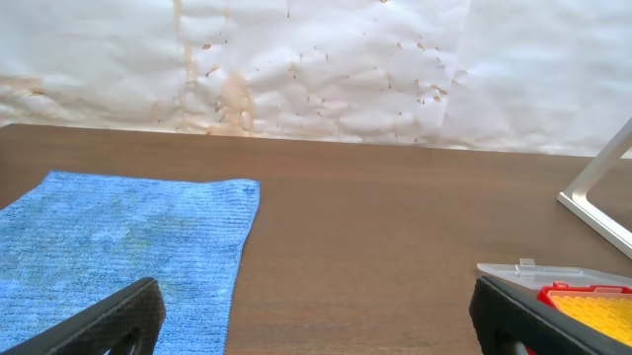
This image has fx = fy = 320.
Distance of the tip box at pixel column 592, row 300 from the gripper fingertips? Use m.
About 0.278 m
